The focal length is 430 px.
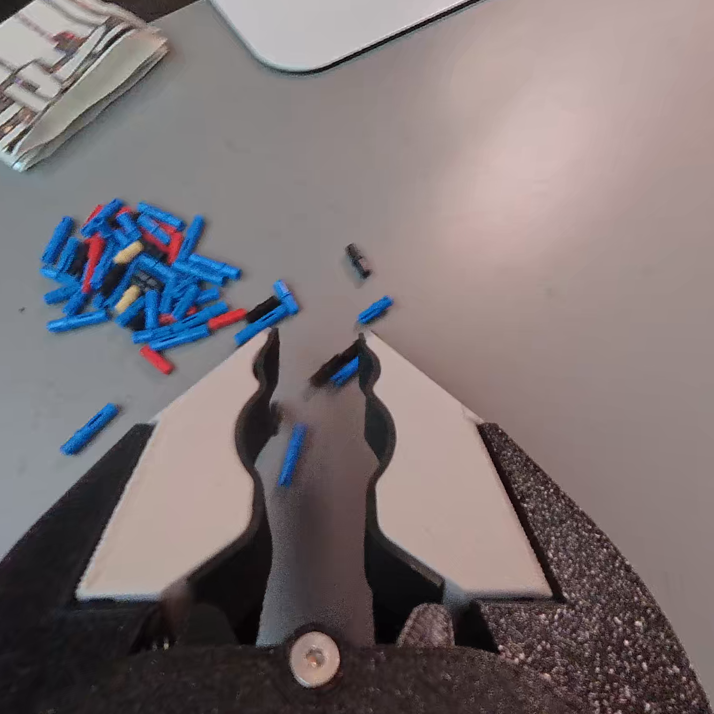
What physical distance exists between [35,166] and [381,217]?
17.3 cm

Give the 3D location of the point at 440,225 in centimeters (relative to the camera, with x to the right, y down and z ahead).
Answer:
(3.7, -6.0, 20.6)

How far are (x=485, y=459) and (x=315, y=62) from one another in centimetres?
23.7

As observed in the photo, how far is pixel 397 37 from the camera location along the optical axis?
25.3 cm

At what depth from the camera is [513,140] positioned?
22.7 cm

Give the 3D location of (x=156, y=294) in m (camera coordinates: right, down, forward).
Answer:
(-0.084, -0.026, 0.176)

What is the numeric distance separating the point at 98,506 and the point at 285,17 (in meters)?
0.280

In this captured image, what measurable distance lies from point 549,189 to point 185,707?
23.5cm

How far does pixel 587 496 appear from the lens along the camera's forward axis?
162mm

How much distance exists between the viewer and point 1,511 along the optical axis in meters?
0.148

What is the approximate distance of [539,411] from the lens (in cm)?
17.4

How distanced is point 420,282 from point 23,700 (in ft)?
0.584

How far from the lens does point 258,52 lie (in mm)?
239

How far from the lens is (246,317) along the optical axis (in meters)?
0.179

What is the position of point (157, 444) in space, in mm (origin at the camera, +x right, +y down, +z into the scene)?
(-41, 18, 85)

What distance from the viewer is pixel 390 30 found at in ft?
0.818

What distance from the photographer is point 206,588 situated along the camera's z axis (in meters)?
0.061
